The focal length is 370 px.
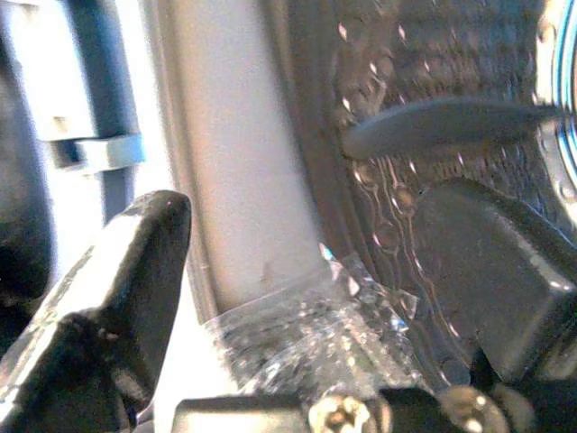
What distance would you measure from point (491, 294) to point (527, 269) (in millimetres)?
12

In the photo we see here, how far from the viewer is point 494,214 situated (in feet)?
0.24

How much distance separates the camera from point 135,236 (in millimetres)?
67

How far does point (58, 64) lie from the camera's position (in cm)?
21.0

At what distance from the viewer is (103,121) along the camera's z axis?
0.713ft

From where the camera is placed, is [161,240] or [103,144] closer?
[161,240]

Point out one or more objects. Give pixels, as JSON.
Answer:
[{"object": "grey door seal", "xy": [234, 180]}]

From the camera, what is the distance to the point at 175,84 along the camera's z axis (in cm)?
22.7

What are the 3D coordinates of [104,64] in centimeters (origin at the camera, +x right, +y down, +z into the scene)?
(-11.0, -8.8, 21.7)

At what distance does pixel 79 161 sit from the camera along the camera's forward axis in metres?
0.23

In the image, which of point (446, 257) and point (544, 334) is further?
point (446, 257)

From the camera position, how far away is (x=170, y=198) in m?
0.08

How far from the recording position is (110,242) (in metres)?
0.07

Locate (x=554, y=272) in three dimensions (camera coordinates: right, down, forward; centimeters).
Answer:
(4.3, 1.0, 5.9)

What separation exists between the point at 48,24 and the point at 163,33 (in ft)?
0.20

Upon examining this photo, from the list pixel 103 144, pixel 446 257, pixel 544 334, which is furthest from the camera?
pixel 103 144

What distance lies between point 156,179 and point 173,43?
0.08 meters

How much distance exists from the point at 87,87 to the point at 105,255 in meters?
0.19
